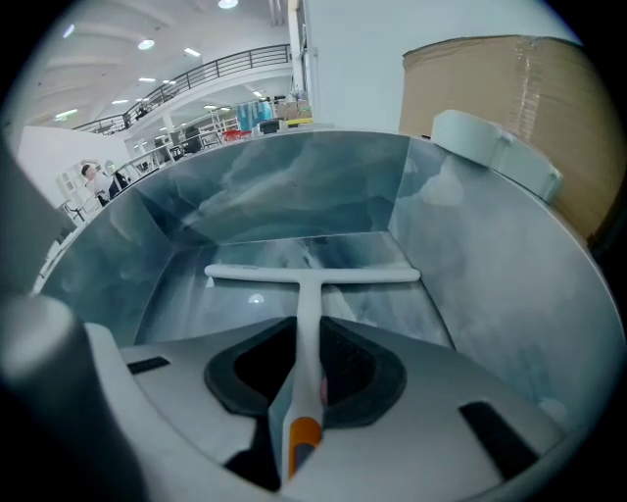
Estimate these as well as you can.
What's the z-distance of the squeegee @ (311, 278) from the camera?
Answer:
roughly 13.8 cm
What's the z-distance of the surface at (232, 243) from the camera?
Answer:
roughly 19.4 cm
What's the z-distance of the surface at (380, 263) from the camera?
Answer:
roughly 16.9 cm
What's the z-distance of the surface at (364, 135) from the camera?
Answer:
roughly 12.1 cm
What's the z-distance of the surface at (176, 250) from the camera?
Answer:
roughly 18.1 cm
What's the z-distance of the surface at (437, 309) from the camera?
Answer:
roughly 12.3 cm
